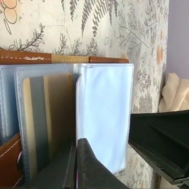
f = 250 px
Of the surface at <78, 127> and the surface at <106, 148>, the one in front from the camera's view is the surface at <78, 127>.
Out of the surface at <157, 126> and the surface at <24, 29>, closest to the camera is the surface at <24, 29>.
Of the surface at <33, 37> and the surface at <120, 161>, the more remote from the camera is the surface at <120, 161>.
